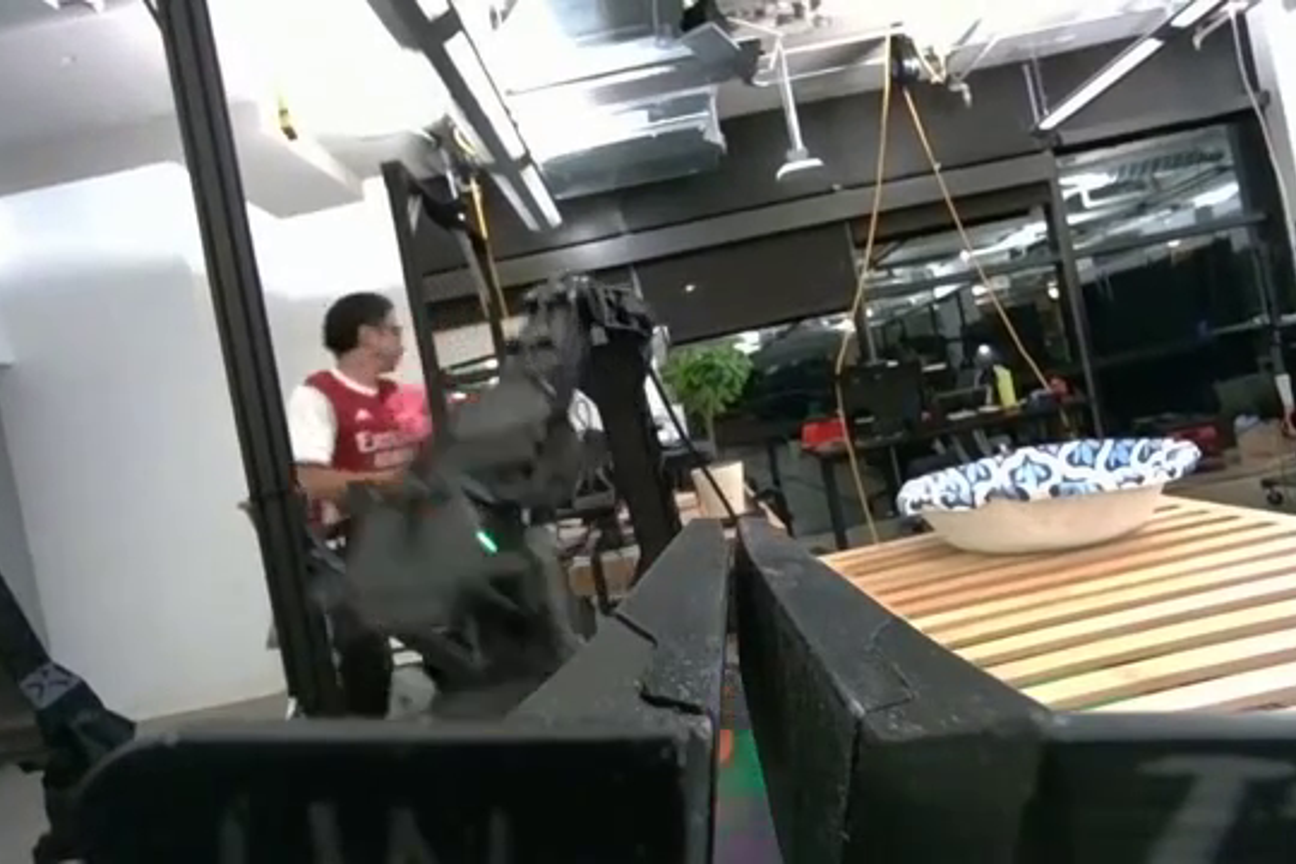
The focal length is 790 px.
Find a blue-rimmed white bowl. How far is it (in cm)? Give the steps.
Position in the image: (1052, 495)
Opposite edges: (916, 513), (1166, 483)
Size in the image = √((1166 − 916)² + (513 − 483)²) = 252 px
Actual size ≈ 14.0 cm
Depth = focal length × actual size ÷ size in the image = 790 × 14.0 ÷ 252 = 43.9 cm
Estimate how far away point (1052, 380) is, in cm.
484.8
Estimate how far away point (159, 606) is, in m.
3.733
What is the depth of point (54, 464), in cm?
369.1
